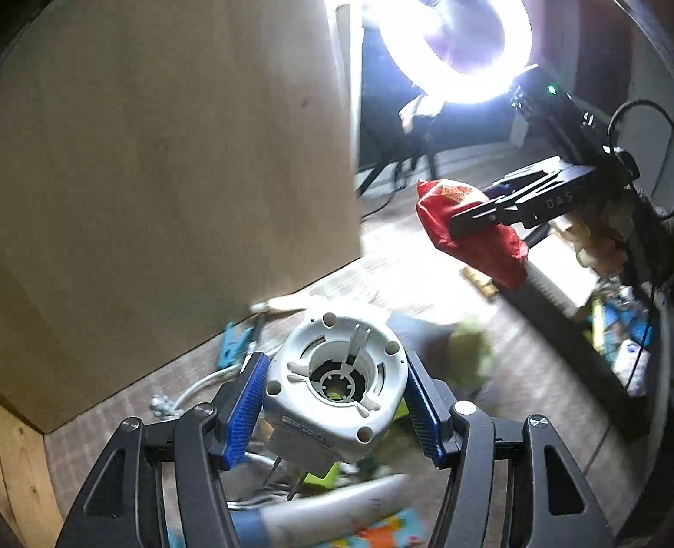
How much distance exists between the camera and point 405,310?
0.988ft

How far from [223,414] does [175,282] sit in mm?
197

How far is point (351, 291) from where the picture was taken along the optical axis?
1.055 ft

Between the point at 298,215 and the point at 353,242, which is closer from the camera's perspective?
the point at 298,215

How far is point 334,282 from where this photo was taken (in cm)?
33.2

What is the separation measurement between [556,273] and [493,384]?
0.203m

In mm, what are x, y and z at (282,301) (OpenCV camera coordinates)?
(-63, 31, 299)

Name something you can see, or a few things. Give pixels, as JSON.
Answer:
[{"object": "grey-blue cap", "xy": [252, 528]}, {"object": "colourful printed sheet", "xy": [382, 535]}, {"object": "white cable", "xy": [196, 383]}]

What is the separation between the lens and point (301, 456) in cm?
9.0

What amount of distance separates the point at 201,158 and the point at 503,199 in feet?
0.809

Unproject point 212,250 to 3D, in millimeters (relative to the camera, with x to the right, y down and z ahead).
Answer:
(-118, -24, 235)

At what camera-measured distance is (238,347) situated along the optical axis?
0.254 metres

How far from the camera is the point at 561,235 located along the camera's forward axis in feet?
1.150

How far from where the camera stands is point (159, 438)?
0.192ft

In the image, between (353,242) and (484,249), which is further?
(353,242)

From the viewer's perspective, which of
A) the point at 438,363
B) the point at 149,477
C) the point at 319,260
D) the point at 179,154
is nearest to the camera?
the point at 149,477

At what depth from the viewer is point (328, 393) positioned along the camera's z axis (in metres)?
0.110

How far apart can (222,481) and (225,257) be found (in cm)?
20.6
